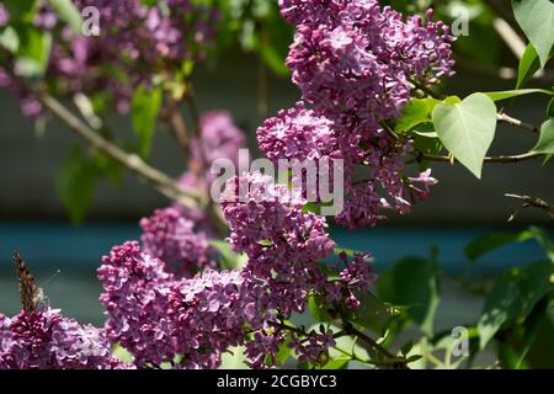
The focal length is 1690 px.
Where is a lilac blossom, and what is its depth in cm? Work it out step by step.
Location: (175, 241)
Edges: (143, 218), (212, 266)
Size in pixels = √((212 - 143)² + (266 - 218)²) = 84 px
True size ≈ 6.9 cm
Depth = focal length · true size / size in pixels = 1690 · 6.9 / 84 = 138.8 cm
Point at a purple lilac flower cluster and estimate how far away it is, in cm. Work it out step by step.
Location: (276, 265)
Edges: (259, 174), (303, 361)
Size in pixels = √((303 - 259)² + (361 - 174)²) = 192 px
True size ≈ 12.5 cm
Depth = focal length · true size / size in pixels = 1690 · 12.5 / 192 = 110.0 cm
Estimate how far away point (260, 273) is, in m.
1.10
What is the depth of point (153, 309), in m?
1.16
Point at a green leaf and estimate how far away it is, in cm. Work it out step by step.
Location: (467, 129)
Edges: (464, 99), (478, 177)
Size in pixels = √((478 - 464)² + (177 - 99)²) = 79 px
True size ≈ 5.0 cm
Depth = focal length · true size / size in pixels = 1690 · 5.0 / 79 = 107.0 cm
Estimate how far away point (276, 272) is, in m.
1.11
